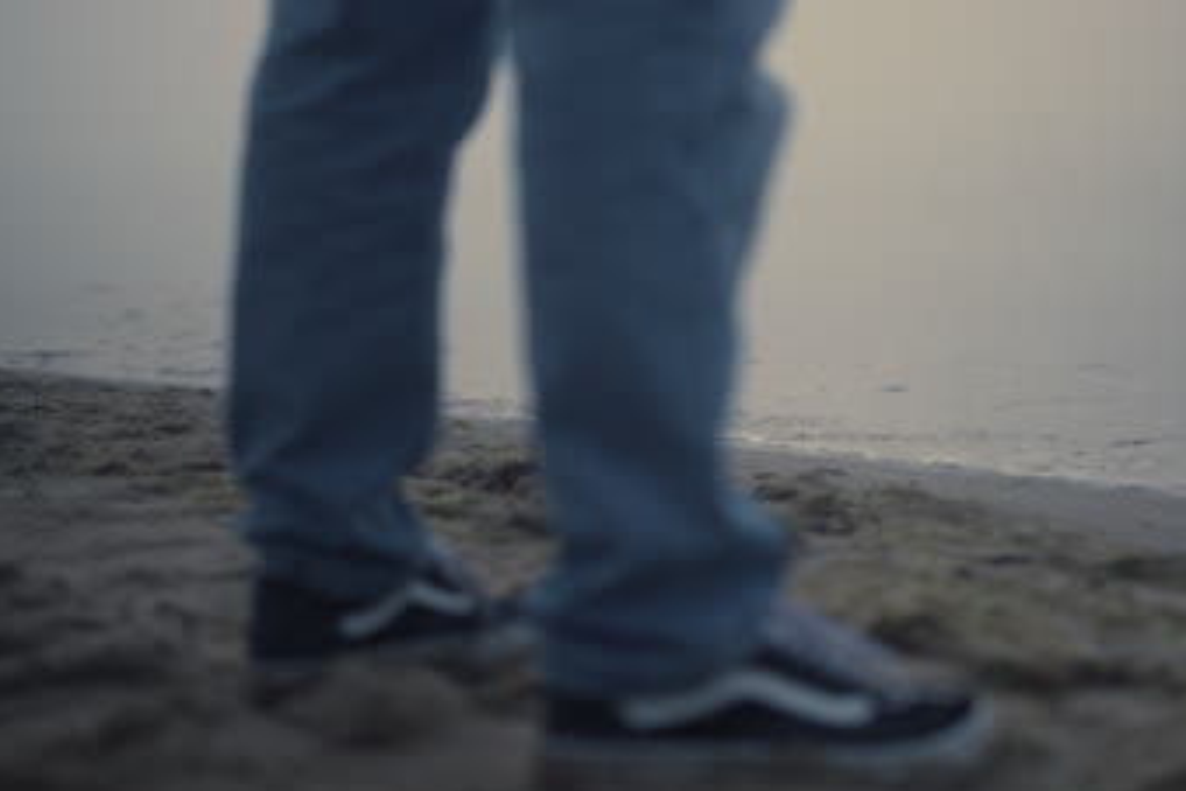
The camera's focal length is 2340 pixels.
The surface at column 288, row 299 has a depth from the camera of 160 centimeters.
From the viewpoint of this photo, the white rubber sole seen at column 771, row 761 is 150 centimeters away.
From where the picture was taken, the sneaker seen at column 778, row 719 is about 150 centimeters away.
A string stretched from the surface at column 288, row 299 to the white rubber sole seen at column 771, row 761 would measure 46 centimeters.
